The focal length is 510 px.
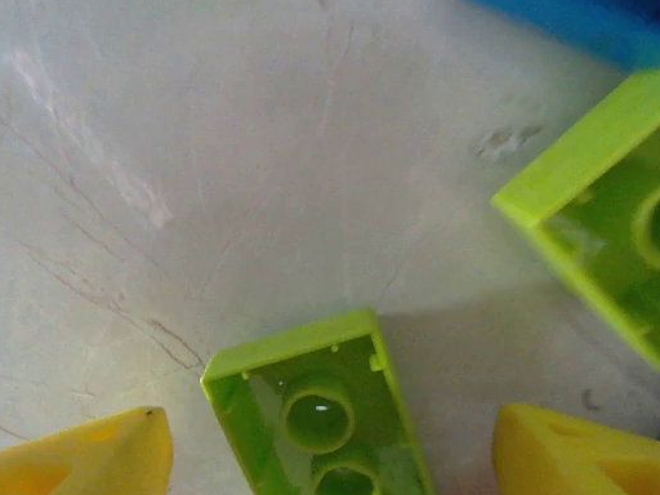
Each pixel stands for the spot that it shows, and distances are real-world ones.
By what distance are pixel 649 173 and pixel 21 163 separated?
10.2cm

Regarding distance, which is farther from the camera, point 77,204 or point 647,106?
point 77,204

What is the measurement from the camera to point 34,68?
0.085 meters

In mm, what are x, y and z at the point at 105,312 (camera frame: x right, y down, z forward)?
(-44, 13, 98)

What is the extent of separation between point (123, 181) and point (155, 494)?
0.055 meters

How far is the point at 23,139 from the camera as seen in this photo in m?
0.088

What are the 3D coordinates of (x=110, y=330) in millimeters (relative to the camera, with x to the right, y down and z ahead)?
(-43, 16, 99)

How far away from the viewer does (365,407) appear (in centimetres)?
9.7

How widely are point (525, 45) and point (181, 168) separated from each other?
62 mm

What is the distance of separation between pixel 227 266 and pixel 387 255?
30 millimetres

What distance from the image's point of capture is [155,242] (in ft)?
0.307

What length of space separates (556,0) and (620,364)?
7.1cm

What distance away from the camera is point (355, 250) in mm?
94

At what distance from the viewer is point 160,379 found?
0.334ft

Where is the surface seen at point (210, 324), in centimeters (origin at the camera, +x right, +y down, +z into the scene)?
(-2.3, 1.5, 9.8)

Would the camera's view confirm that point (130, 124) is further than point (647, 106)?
Yes

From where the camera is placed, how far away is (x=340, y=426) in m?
0.093

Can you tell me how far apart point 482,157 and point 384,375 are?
0.043m

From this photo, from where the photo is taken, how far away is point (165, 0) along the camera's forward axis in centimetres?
8.2

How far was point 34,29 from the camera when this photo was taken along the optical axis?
0.083m
